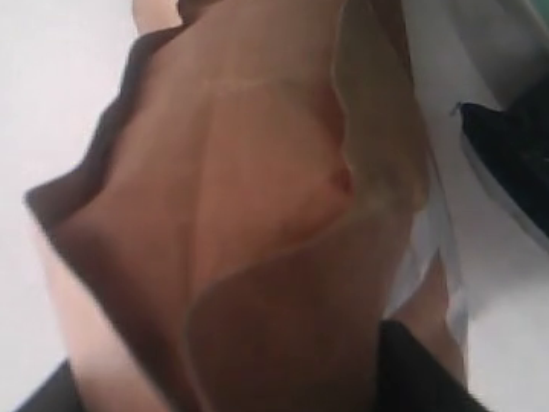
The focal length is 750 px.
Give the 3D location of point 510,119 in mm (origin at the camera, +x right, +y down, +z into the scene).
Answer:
(55, -20, 180)

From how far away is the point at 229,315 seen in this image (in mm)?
85

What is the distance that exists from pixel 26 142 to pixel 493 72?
0.411 feet

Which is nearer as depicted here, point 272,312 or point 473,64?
point 272,312

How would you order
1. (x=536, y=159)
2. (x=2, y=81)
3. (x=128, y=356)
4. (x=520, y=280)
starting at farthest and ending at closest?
(x=520, y=280)
(x=2, y=81)
(x=536, y=159)
(x=128, y=356)

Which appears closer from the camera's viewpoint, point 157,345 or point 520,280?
point 157,345

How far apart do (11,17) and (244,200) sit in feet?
0.411

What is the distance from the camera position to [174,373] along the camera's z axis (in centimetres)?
8.2

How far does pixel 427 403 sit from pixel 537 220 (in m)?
0.105

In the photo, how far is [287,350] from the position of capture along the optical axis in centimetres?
8.8

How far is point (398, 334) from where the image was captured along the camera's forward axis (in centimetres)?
11.1

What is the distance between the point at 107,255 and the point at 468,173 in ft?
0.453

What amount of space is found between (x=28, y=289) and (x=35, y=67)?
75 mm

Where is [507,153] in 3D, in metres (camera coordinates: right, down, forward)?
(0.054, -0.012, 0.178)

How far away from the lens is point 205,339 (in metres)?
0.083

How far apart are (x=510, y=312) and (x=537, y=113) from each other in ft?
0.240

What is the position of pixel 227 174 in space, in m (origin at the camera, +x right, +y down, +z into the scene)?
(-0.006, -0.004, 0.093)

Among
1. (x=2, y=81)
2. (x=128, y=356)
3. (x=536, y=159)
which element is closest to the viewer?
(x=128, y=356)

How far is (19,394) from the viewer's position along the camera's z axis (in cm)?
25.4

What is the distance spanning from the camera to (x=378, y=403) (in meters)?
0.105

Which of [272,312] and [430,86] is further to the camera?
[430,86]

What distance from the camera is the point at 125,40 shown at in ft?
0.619

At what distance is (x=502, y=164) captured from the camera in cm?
18.0
